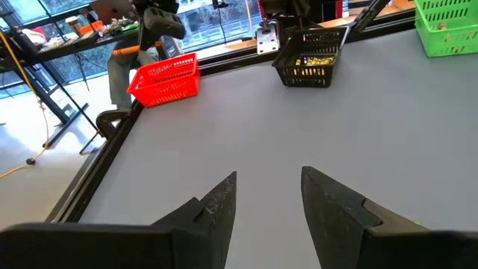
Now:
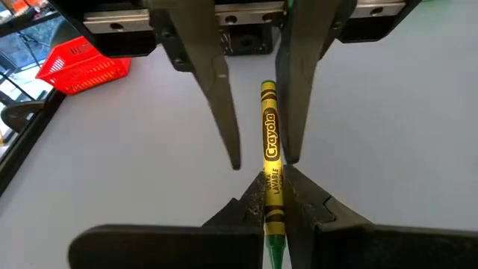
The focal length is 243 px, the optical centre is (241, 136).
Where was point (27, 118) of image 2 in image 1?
[113, 124]
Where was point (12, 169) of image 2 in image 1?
[107, 162]
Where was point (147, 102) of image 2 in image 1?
[219, 118]
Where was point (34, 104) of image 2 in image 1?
[122, 113]
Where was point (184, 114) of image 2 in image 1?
[254, 130]
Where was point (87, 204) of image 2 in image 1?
[177, 194]
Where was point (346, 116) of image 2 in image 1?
[399, 141]
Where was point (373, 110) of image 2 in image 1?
[422, 139]
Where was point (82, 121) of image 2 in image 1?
[162, 129]
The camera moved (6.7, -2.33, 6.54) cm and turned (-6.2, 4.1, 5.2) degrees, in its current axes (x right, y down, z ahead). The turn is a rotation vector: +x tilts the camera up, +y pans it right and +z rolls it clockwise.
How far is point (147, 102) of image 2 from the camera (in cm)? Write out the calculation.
Same point in image 1: (219, 118)
Lens distortion: small
With the camera's turn undone = (219, 118) rotated by (6.2, -4.1, -5.2) degrees = (198, 94)
Disparity in x = 198 - 147 = 51 px
Pixels from centre = 198 - 241 = -43 px
Depth = (focal length * move right - pixels from centre * move ahead) / disparity = (243 * 6.7 - (-43) * 6.54) / 51 = (1628.1 - (-281.22)) / 51 = 1909.32 / 51 = 37.4 cm
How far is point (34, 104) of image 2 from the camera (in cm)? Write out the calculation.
Same point in image 1: (122, 113)
Lens distortion: small
With the camera's turn undone = (122, 113) rotated by (6.2, -4.1, -5.2) degrees = (95, 97)
Disparity in x = 95 - 34 = 61 px
Pixels from centre = 95 - 241 = -146 px
Depth = (focal length * move right - pixels from centre * move ahead) / disparity = (243 * 6.7 - (-146) * 6.54) / 61 = (1628.1 - (-954.84)) / 61 = 2582.94 / 61 = 42.3 cm
